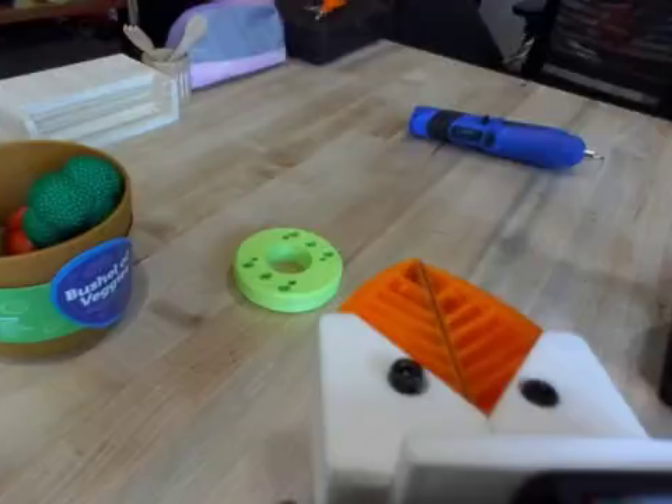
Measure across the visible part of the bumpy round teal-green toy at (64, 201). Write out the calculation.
Real size ≈ 7.0 cm
Opposite edges: (23, 225), (118, 171)
Size in the image = √((118 - 23)² + (225 - 171)²) = 109 px
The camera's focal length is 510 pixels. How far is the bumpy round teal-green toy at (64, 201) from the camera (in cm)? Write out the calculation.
Distance from the camera = focal length × real size / size in the image = 510 × 7.0 / 109 = 32.8 cm
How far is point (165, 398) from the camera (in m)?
0.336
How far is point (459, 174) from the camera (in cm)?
59.8
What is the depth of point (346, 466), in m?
0.096
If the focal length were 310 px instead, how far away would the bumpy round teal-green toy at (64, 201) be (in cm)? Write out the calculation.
Distance from the camera = focal length × real size / size in the image = 310 × 7.0 / 109 = 19.9 cm
